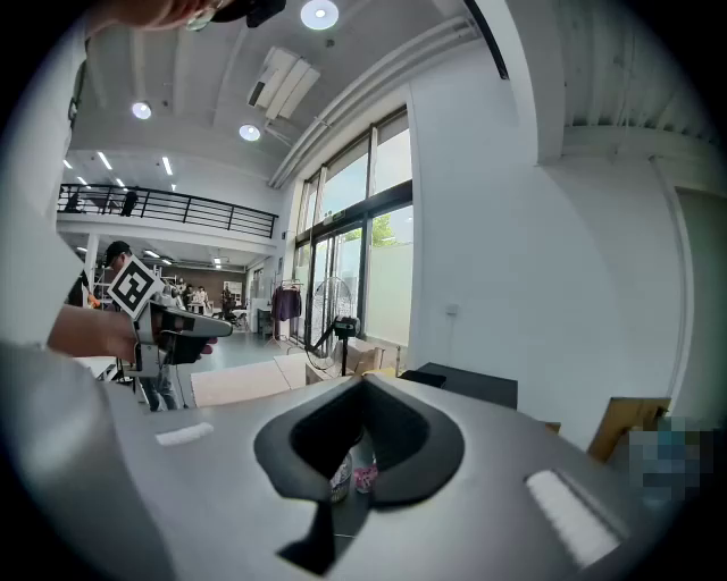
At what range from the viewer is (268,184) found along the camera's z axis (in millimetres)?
4608

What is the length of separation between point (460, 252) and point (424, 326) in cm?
68.8

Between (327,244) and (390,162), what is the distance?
1.789 meters

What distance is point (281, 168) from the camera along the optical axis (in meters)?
4.033

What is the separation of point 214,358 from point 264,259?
3.684m

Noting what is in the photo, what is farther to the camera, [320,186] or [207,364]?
[320,186]

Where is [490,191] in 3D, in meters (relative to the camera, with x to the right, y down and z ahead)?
(1.010, -0.789, 1.031)

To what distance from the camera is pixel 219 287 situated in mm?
4758

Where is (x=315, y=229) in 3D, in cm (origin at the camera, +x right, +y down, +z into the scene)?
(-95.7, -134.4, 348.7)

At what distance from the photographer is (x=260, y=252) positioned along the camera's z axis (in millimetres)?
4581

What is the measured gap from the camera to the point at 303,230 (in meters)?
4.156

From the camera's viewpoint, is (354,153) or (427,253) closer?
(427,253)

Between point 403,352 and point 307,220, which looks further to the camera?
point 307,220

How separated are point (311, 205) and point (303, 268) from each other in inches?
64.43

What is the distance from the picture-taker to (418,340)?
1461 millimetres

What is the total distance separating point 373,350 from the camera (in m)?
1.882

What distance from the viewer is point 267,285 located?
15.568 ft
